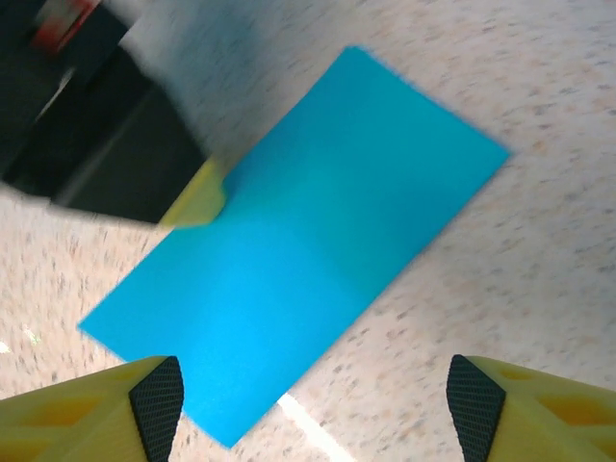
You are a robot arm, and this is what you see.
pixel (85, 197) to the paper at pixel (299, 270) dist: 98 millimeters
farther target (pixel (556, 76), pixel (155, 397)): Pixel (556, 76)
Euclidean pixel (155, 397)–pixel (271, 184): 131 millimeters
